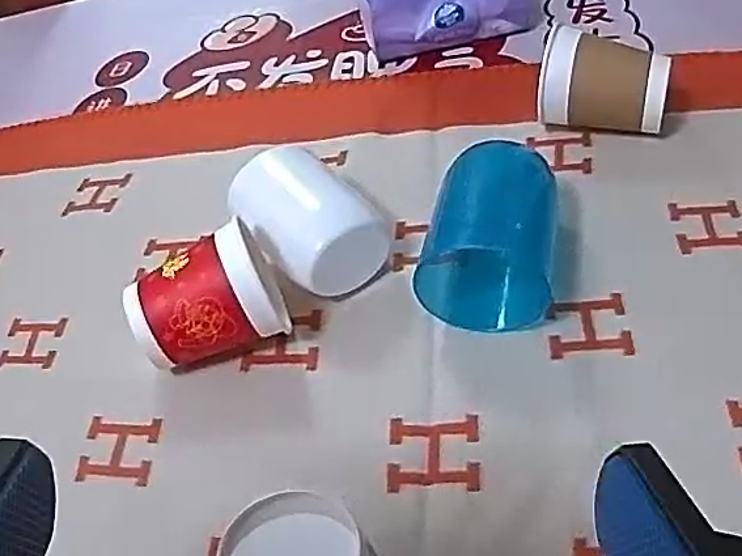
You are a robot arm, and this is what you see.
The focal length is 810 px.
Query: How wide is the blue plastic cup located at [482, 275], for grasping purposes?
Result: 6.9 centimetres
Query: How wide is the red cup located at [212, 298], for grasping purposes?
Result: 8.5 centimetres
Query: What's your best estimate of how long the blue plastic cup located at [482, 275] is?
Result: 11.1 centimetres
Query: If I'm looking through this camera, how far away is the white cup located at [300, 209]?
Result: 47.2 centimetres
